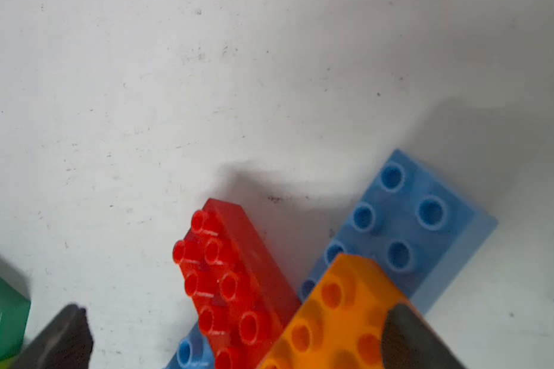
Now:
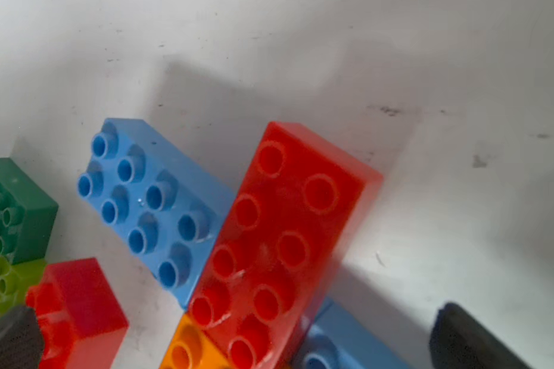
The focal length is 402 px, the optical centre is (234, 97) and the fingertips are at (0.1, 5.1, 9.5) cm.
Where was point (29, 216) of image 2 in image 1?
[4, 317]
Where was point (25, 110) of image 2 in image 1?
out of view
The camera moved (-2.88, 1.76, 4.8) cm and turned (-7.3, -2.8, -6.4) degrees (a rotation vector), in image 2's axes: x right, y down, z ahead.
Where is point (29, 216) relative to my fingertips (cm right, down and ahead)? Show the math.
In image 1: (4, 317)
Lens distortion: small, but non-square pixels can throw off triangulation
Depth: about 21.9 cm
Right of the camera: about -11.2 cm
Down from the camera: about 6.1 cm
From the fingertips = (right, down, depth) - fingertips = (-11.2, 6.1, 21.9) - (0.1, 5.1, 9.5) = (-11.3, 1.0, 12.4) cm
Would the fingertips close on that exact spot? no
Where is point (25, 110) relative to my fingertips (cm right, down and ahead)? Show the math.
In image 1: out of view, so can't triangulate
Depth: about 26.0 cm
Right of the camera = (x - centre x) * depth / focal length = (25 - 234) * 26.0 / 402 = -13.5 cm
Down from the camera = (y - centre y) * depth / focal length = (110 - 97) * 26.0 / 402 = 0.8 cm
From the fingertips = (right, down, depth) - fingertips = (-13.5, 0.8, 26.0) - (0.1, 5.1, 9.5) = (-13.6, -4.3, 16.5) cm
Would the fingertips close on that exact spot? no
